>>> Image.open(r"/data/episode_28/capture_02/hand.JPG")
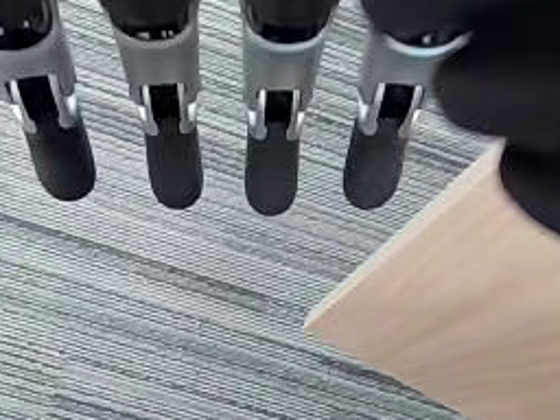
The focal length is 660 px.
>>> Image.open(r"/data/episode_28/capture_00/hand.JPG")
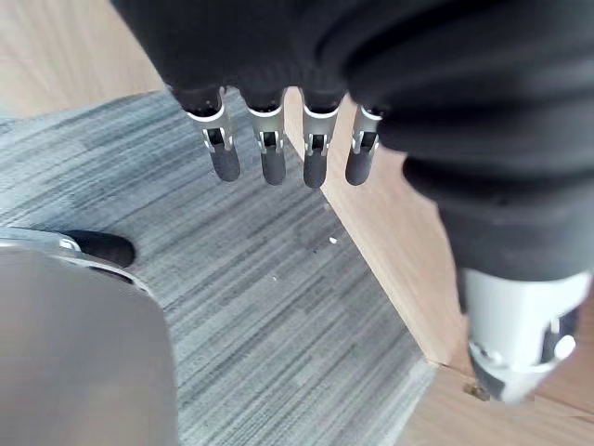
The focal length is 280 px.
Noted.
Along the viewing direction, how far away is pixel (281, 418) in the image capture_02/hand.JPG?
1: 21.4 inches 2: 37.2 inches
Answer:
1
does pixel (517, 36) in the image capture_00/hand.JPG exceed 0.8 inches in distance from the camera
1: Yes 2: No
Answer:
1
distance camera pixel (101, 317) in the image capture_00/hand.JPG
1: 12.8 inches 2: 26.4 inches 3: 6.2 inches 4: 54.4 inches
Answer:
3
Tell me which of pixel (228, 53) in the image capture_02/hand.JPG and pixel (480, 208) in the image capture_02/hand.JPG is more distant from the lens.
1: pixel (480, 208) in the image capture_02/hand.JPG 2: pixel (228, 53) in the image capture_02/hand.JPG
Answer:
2
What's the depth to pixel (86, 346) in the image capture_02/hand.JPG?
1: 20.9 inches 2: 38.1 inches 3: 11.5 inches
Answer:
1
